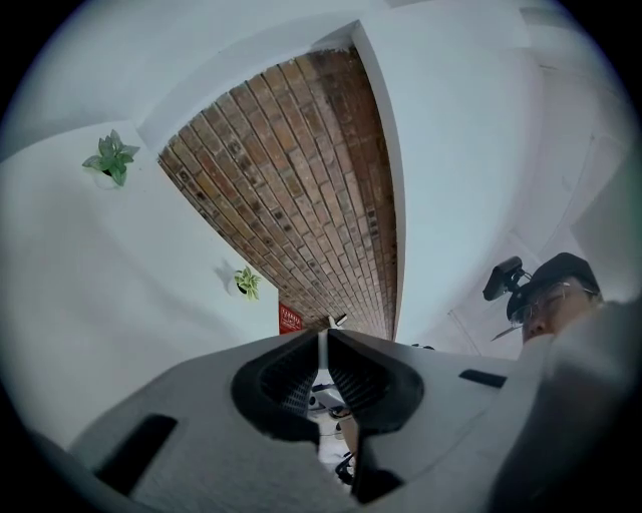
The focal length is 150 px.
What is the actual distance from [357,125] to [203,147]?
0.571 m

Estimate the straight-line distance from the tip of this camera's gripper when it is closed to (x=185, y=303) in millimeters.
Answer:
320

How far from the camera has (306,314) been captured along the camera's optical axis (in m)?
1.298

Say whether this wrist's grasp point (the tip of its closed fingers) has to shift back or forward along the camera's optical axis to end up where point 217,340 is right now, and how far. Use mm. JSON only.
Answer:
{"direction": "forward", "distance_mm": 166}

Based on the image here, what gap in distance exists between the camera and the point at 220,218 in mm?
582

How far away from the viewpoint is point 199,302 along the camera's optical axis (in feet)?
0.909

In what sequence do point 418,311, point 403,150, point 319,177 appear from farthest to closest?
point 418,311
point 319,177
point 403,150

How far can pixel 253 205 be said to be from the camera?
0.586m

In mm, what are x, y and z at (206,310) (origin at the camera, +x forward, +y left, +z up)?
(286, 263, -124)

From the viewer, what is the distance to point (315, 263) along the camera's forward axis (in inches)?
35.26

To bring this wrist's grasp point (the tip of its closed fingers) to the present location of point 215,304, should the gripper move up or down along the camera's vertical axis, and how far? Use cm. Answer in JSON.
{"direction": "down", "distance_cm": 6.5}

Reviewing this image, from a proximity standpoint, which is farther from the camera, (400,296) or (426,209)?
(400,296)

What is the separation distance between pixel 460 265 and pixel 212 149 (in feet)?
6.337

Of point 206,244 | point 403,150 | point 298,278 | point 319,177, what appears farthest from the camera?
point 298,278

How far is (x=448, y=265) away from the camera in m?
1.065

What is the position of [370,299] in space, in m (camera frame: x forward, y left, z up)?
(1.387, -0.471, -0.416)

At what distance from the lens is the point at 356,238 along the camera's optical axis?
842 mm

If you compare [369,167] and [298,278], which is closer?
[369,167]

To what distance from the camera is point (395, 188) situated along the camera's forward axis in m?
0.592

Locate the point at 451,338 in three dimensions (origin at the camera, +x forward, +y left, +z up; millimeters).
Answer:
(2561, -2963, -1878)

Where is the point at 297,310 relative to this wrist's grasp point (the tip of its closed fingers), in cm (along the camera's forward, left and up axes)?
(110.7, 21.0, -40.2)

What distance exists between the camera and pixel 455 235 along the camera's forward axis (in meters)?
0.812

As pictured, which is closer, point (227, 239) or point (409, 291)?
point (227, 239)

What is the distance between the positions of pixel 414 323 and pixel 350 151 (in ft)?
8.434

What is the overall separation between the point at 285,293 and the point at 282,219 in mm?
563

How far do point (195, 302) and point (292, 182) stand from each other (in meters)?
0.519

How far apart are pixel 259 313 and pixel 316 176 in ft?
1.821
